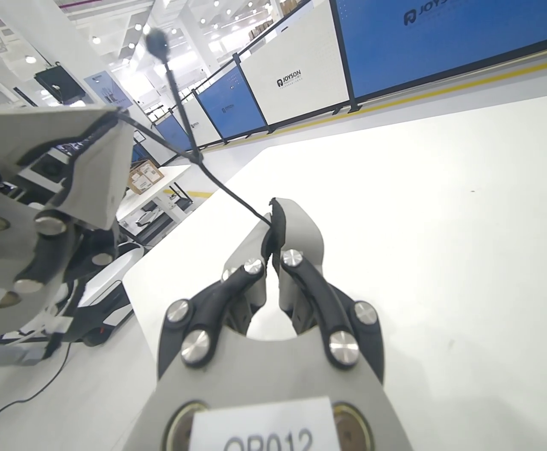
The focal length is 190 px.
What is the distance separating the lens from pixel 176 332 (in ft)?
0.208

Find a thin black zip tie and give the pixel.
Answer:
(226, 190)

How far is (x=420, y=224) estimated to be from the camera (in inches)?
8.99

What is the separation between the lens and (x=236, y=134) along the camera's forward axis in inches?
118.55

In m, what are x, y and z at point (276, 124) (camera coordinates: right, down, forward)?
(-0.151, -1.139, 2.481)

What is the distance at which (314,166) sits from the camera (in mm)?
429

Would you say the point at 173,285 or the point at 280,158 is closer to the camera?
the point at 173,285

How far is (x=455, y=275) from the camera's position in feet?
0.587

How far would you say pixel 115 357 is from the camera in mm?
1170

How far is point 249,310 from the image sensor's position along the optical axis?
0.273 ft

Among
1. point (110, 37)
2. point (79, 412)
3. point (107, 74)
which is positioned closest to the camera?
point (79, 412)

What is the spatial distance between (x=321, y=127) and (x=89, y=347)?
2.622 m

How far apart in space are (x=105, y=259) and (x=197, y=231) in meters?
0.354

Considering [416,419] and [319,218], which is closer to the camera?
[416,419]

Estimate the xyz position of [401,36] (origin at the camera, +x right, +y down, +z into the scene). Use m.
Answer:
(0.793, -1.227, 1.337)

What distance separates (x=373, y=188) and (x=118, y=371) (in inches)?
64.97

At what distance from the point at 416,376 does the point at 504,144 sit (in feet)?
1.009

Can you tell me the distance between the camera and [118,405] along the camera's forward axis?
3.086 ft
